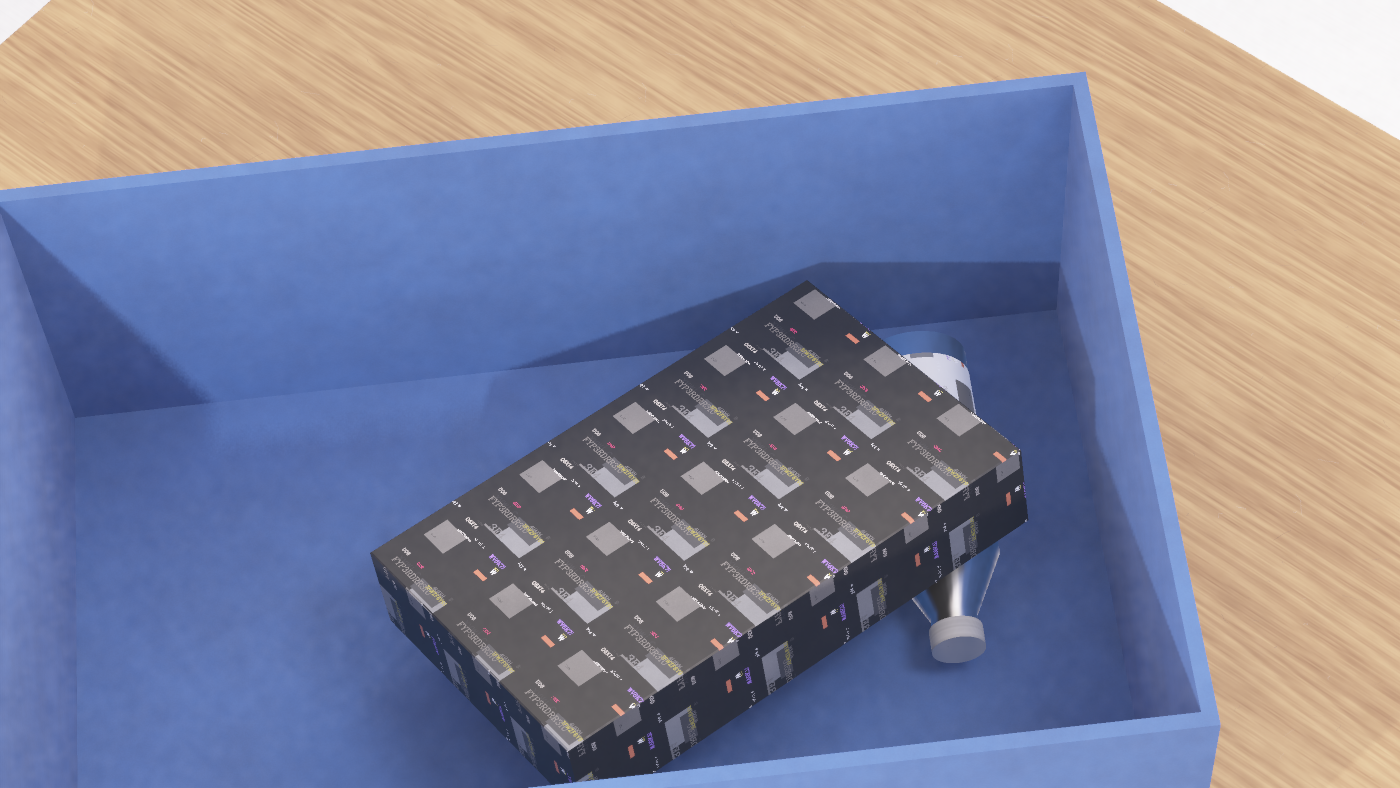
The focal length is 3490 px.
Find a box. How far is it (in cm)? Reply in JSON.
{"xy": [700, 540], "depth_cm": 185.6}
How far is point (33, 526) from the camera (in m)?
1.881
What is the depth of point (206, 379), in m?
2.040
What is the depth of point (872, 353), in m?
1.938
